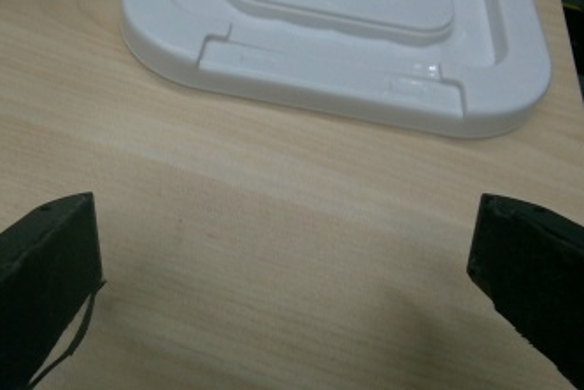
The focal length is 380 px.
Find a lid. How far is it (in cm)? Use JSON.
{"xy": [335, 39], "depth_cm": 15.0}
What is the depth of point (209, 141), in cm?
12.8
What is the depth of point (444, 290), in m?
0.110
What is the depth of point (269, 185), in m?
0.122
